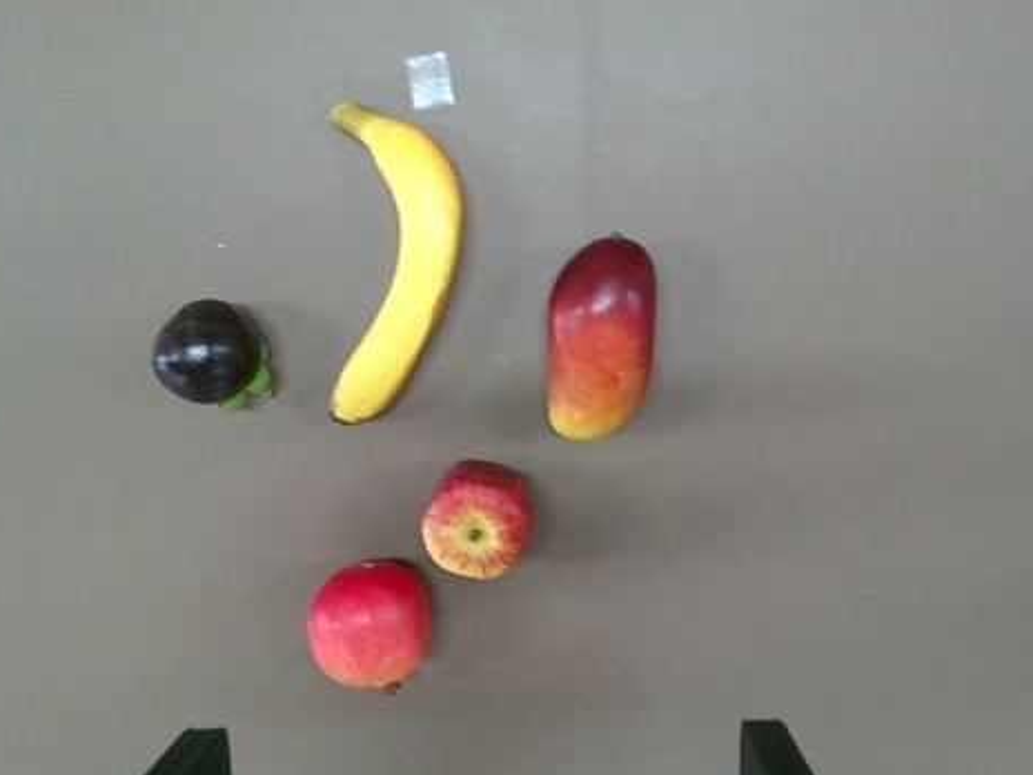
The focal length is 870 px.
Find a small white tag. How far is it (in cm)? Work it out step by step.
Location: (426, 81)
Endpoints: (425, 55), (434, 108)
Size in the image = sqrt((434 - 425)^2 + (108 - 55)^2) = 54 px
Physical size ≈ 3.0 cm
Depth = focal length * physical size / size in the image = 870 * 3.0 / 54 = 48.3 cm
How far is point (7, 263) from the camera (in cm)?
54.4
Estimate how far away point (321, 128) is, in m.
0.518
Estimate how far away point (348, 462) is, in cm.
57.0
